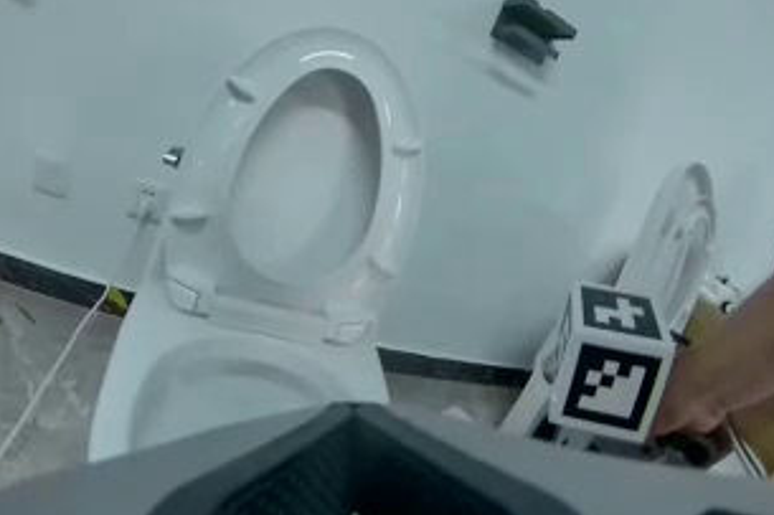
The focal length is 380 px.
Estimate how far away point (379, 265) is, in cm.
57.8
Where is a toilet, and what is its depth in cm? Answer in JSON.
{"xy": [295, 199], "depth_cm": 59.3}
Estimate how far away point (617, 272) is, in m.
1.255
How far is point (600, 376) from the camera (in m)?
0.197
